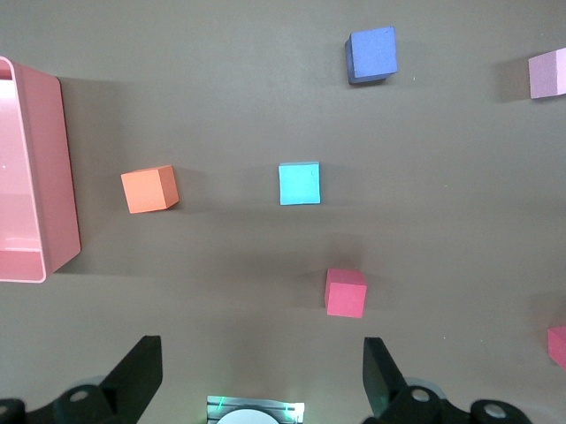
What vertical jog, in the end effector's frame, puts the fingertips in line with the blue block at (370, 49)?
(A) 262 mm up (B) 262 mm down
A
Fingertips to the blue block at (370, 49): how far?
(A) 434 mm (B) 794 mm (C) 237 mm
A
